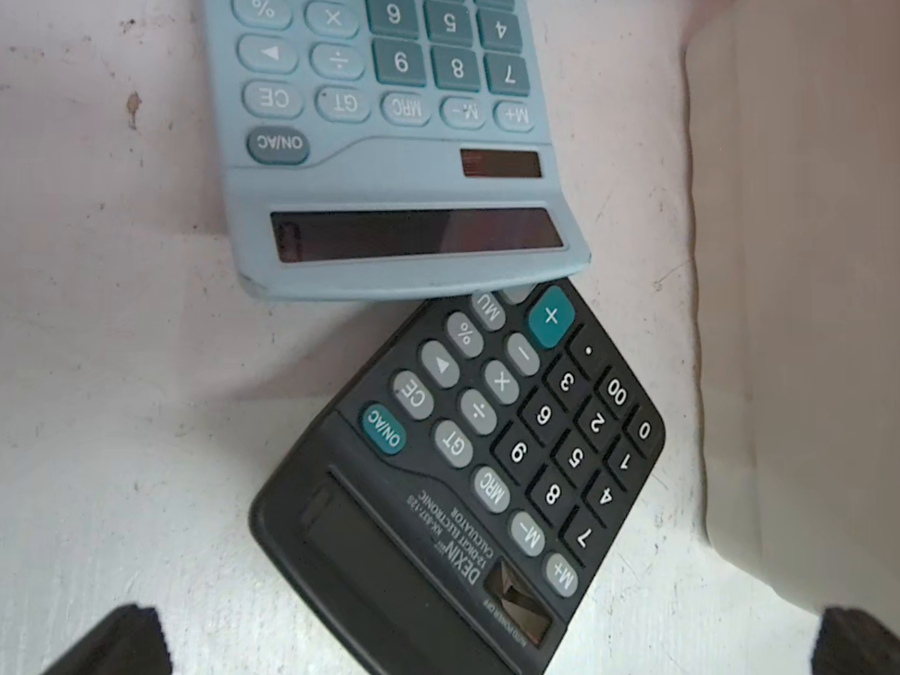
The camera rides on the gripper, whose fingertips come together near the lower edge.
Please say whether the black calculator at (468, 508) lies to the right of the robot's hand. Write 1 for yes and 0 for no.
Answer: 0
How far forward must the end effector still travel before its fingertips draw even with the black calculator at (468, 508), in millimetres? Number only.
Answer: 97
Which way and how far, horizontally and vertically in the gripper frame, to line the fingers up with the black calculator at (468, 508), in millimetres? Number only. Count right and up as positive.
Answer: -19, -70
